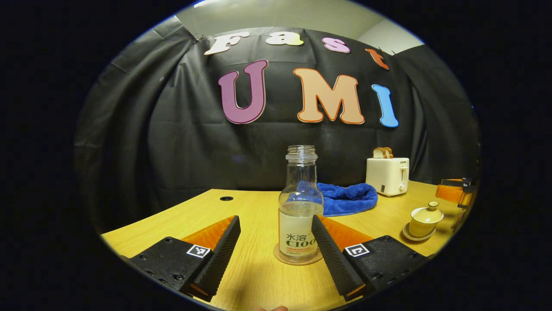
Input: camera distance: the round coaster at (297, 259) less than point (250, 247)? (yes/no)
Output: Yes
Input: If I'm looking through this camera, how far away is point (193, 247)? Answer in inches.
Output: 2.5 in
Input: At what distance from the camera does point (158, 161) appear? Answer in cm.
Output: 51.8 cm
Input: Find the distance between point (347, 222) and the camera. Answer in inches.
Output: 9.9 in
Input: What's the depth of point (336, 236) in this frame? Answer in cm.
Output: 9.1 cm
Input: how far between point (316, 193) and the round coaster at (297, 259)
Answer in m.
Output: 0.111 m
